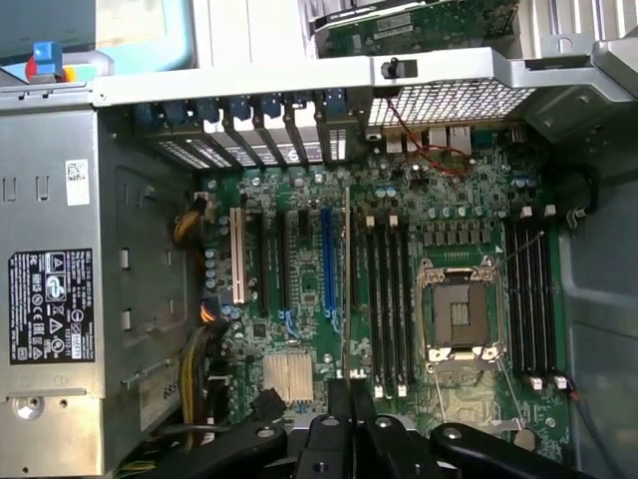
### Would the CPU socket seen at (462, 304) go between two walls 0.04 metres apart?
No.

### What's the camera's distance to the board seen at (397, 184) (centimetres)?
36.0 centimetres.

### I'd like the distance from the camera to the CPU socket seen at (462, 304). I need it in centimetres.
35.4 centimetres.

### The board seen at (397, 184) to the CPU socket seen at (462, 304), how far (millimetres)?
124 millimetres.

